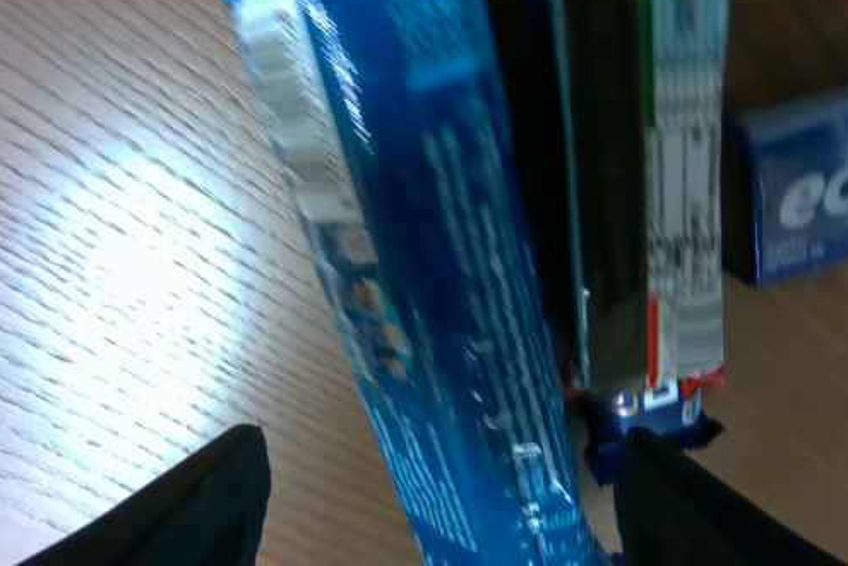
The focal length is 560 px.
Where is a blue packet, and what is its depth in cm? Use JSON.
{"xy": [362, 28], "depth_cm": 8.0}
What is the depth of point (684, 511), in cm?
7.0
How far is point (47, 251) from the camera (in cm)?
12.7
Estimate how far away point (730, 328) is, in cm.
16.3
